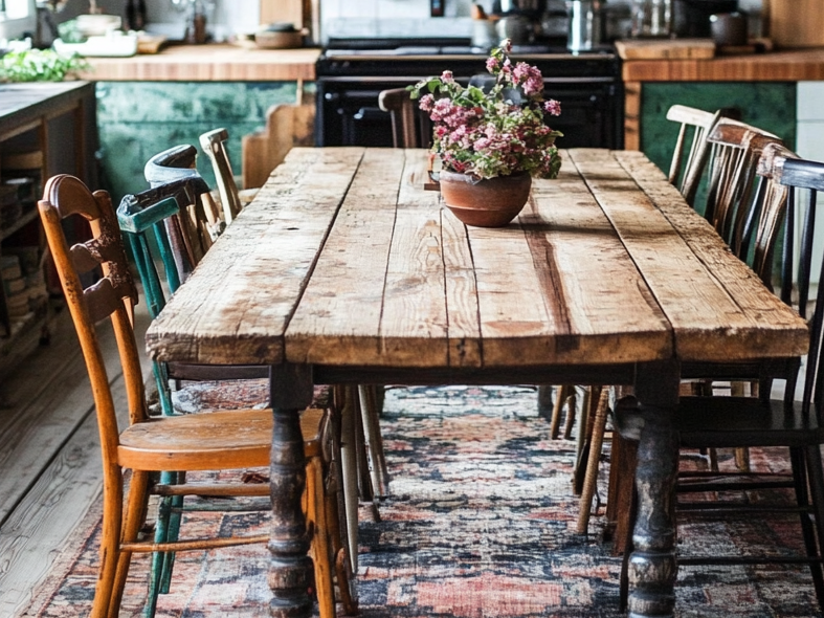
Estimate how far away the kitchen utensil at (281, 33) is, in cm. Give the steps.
Edges: (253, 34), (303, 34)
Physical size ~ 22.5 cm
Apparent size = 303 - 253 = 50 px
Focal length ~ 1410 px
Distance from the camera = focal length * physical size / apparent size = 1410 * 22.5 / 50 = 634.5 cm
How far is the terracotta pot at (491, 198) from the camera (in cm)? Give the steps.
Edges: (439, 187), (530, 190)
Physical size ~ 21.5 cm
Apparent size = sqrt((530 - 439)**2 + (190 - 187)**2) = 91 px
Distance from the camera = focal length * physical size / apparent size = 1410 * 21.5 / 91 = 333.1 cm
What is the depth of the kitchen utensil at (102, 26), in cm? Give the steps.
Edges: (76, 26), (122, 22)
Physical size ~ 20.3 cm
Apparent size = sqrt((122 - 76)**2 + (26 - 22)**2) = 46 px
Distance from the camera = focal length * physical size / apparent size = 1410 * 20.3 / 46 = 622.2 cm
